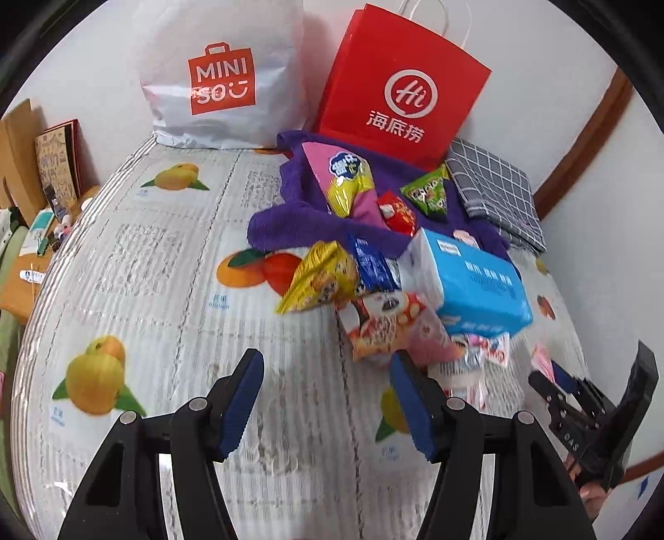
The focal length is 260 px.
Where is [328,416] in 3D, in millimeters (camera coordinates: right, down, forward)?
(1, 88, 161)

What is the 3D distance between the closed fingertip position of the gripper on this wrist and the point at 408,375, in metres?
0.051

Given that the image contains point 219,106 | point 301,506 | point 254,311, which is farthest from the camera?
point 219,106

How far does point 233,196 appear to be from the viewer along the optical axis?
258mm

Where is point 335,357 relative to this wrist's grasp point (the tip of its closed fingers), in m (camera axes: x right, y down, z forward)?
(0.006, 0.018, 0.060)

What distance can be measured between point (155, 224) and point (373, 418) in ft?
0.853

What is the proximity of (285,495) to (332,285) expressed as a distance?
152 mm

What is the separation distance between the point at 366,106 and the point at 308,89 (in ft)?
0.449

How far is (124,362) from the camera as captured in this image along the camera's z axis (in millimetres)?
133

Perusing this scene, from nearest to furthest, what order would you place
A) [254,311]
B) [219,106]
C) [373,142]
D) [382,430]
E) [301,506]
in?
[301,506]
[382,430]
[254,311]
[219,106]
[373,142]

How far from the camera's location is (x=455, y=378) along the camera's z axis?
0.180 meters

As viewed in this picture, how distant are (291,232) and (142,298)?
0.142 metres

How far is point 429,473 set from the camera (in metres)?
0.148

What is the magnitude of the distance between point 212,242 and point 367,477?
23.0 centimetres

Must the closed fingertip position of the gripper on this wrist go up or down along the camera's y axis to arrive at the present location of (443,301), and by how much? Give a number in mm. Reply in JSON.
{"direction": "up", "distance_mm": 25}

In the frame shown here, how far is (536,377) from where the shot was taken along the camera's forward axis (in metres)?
0.187

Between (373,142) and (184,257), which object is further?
(373,142)

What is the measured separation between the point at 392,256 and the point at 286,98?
25.6 centimetres

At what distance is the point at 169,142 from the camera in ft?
0.925

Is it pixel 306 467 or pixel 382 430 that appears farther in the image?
pixel 382 430

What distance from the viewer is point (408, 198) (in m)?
0.361

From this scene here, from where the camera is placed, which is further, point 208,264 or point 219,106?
point 219,106

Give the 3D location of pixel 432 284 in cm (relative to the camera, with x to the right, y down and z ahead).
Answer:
(8.8, -0.4, 20.1)

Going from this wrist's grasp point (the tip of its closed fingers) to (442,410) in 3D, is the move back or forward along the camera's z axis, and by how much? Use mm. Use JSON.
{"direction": "back", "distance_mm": 62}

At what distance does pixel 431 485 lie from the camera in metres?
0.142

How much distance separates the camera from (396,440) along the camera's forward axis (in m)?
0.160

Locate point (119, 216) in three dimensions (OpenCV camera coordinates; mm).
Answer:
(-219, -76, 195)
